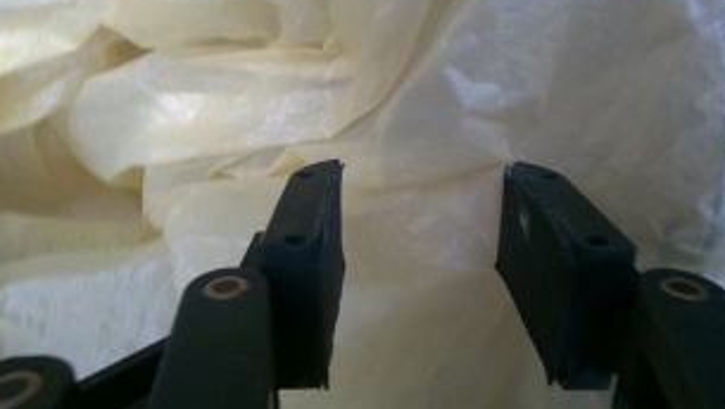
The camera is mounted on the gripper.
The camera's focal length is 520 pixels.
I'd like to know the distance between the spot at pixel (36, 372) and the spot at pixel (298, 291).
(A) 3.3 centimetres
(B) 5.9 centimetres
(A)

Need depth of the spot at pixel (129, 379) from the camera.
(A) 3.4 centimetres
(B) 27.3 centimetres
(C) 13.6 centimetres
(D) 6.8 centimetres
(D)

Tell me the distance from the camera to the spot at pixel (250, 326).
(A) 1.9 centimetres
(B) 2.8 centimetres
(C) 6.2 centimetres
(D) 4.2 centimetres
(C)

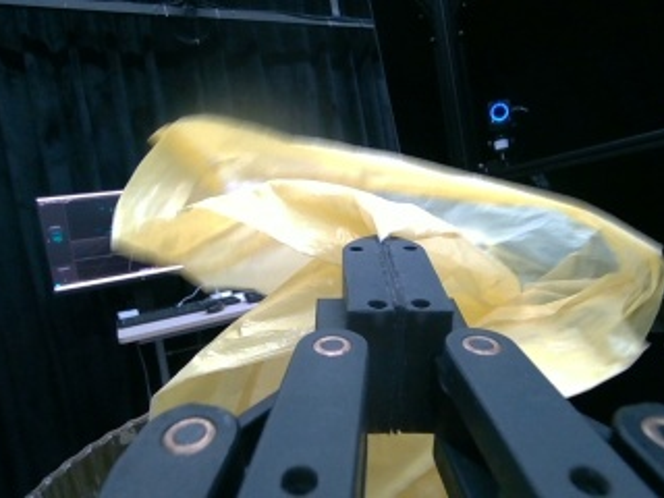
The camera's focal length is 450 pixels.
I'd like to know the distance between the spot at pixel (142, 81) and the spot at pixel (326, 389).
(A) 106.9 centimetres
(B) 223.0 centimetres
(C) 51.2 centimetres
(B)

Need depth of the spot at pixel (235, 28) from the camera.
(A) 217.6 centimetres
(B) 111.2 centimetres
(A)

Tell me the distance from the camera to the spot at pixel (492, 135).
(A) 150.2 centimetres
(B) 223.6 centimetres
(A)

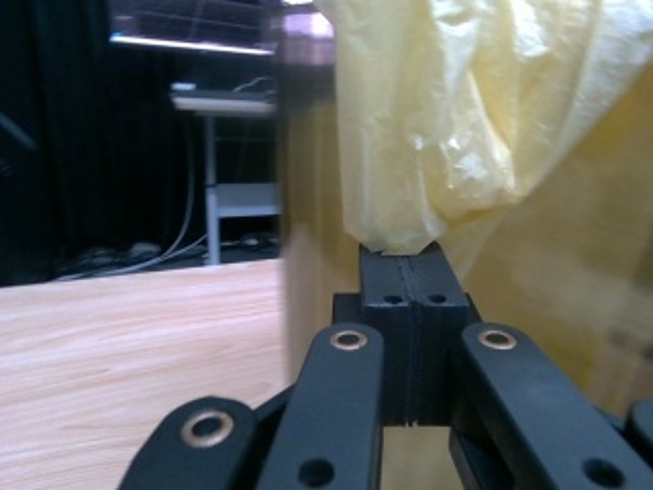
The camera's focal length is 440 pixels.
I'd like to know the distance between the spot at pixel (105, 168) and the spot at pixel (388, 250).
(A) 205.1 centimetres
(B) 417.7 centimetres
(A)

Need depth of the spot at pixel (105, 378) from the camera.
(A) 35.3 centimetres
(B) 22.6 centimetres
(A)

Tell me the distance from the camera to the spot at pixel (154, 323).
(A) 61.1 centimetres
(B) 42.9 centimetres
(B)

